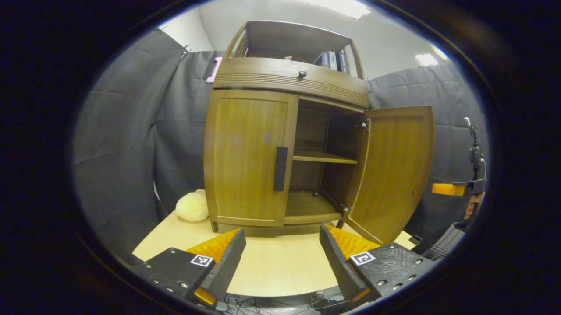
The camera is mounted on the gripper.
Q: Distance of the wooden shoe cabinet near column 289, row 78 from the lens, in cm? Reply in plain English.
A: From where the picture was taken, the wooden shoe cabinet near column 289, row 78 is about 40.7 cm away.
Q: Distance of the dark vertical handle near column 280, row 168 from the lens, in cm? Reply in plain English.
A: From where the picture was taken, the dark vertical handle near column 280, row 168 is about 43.4 cm away.
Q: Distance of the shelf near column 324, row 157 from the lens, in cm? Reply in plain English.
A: From where the picture was taken, the shelf near column 324, row 157 is about 52.7 cm away.
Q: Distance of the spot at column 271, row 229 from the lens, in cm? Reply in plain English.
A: From where the picture was taken, the spot at column 271, row 229 is about 62.8 cm away.
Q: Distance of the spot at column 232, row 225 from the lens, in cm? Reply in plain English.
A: From where the picture was taken, the spot at column 232, row 225 is about 59.7 cm away.
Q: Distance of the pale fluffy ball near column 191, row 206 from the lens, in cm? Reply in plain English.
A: From where the picture was taken, the pale fluffy ball near column 191, row 206 is about 52.8 cm away.
